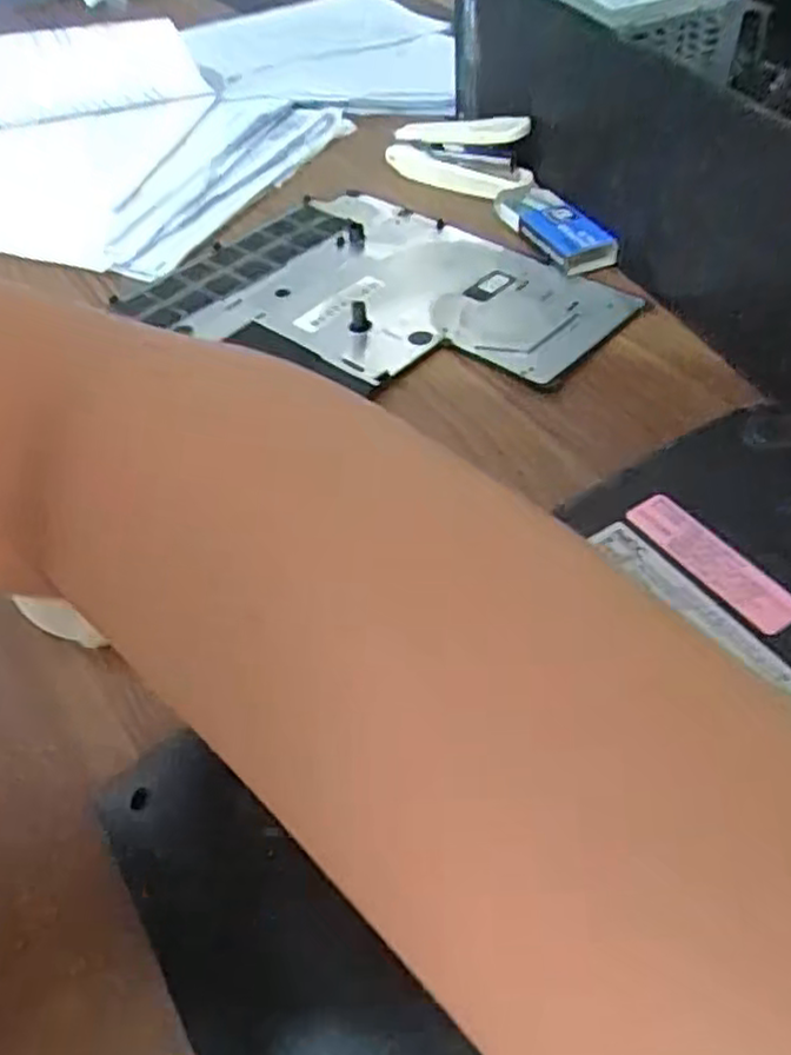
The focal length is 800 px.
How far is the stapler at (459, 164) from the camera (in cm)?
47.2
